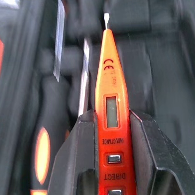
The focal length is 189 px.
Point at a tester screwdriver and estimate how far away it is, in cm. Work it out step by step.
Position in the image: (111, 110)
Endpoints: (95, 114), (129, 112)
Apparent span = sqrt((129 - 95)^2 + (114 - 112)^2) = 34 px
Physical span ≈ 1.6 cm
Distance = focal length * physical span / apparent span = 189 * 1.6 / 34 = 8.9 cm
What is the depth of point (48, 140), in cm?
11.0
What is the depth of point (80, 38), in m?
0.140
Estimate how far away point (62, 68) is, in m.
0.131
